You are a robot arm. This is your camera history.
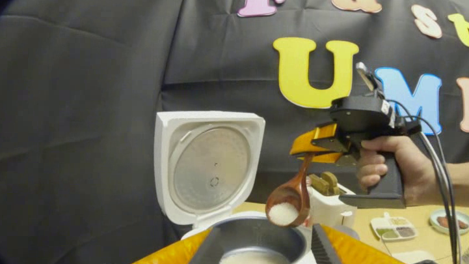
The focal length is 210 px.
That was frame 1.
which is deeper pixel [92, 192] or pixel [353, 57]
Pixel [353, 57] is farther.
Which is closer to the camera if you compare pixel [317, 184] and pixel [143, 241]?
Pixel [317, 184] is closer to the camera.
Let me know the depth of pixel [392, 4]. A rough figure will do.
Close to 63 centimetres.
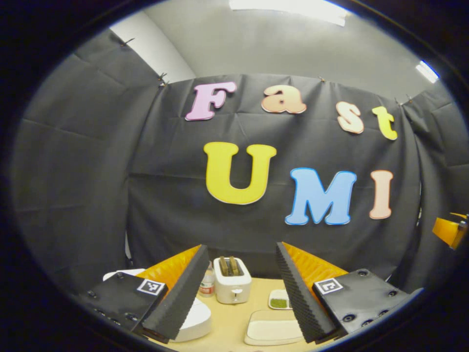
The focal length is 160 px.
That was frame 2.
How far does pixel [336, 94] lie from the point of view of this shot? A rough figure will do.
Approximately 66 centimetres.
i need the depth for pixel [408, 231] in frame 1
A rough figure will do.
The camera is 47 centimetres from pixel [408, 231] in frame 1.
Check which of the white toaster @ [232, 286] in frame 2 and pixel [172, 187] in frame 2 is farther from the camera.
Pixel [172, 187] in frame 2 is the farther one.
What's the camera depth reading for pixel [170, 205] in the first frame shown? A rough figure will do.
I'd estimate 36 centimetres.
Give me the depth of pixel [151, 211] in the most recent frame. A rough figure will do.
75 centimetres.
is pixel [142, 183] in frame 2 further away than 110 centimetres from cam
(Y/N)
N
